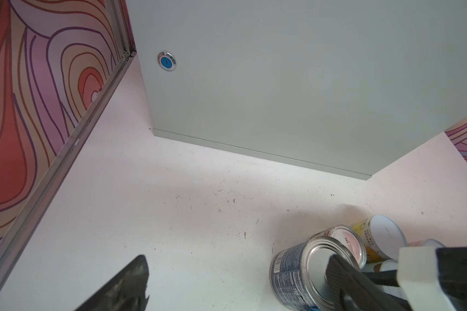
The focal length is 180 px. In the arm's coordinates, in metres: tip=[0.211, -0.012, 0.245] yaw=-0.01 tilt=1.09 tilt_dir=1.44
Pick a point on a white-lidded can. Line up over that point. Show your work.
White-lidded can: pixel (381, 235)
Spot straight below the gripper: (200, 288)
Offset right in the picture ≈ 0.311 m
Offset up in the picture ≈ 0.072 m
Picture right, in the arm's axes = (cos(yaw), sin(yaw)) = (cos(-0.01), sin(-0.01)) = (1.000, -0.010)
Picture up, in the arm's axes = (-sin(yaw), cos(yaw)) = (0.010, 1.000)
Move = offset right * picture right + offset up * picture up = 0.311 * (1.000, -0.010) + 0.072 * (0.010, 1.000) = (0.312, 0.069) m
New position = tip + move = (0.211, -0.012) + (0.312, 0.069) = (0.523, 0.057) m
Distance to move = sqrt(0.312^2 + 0.069^2) = 0.320 m
Already lined up (within 0.02 m)? 0.320 >= 0.02, so no
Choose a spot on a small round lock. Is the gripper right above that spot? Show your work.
Small round lock: pixel (165, 58)
Spot straight below the gripper: (200, 288)
Offset right in the picture ≈ -0.091 m
Offset up in the picture ≈ 0.254 m
Picture right, in the arm's axes = (cos(yaw), sin(yaw)) = (cos(-0.01), sin(-0.01)) = (1.000, -0.010)
Picture up, in the arm's axes = (-sin(yaw), cos(yaw)) = (0.010, 1.000)
Move = offset right * picture right + offset up * picture up = -0.091 * (1.000, -0.010) + 0.254 * (0.010, 1.000) = (-0.088, 0.255) m
New position = tip + move = (0.211, -0.012) + (-0.088, 0.255) = (0.123, 0.243) m
Distance to move = sqrt((-0.088)^2 + 0.255^2) = 0.270 m
Lined up (within 0.02 m)? 0.270 >= 0.02, so no
